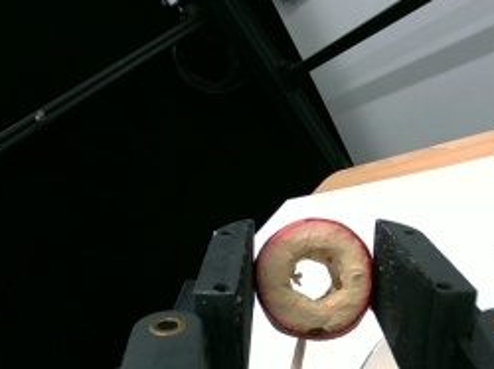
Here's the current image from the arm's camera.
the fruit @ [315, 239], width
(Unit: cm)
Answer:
2.2 centimetres
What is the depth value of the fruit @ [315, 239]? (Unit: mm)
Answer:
83 millimetres
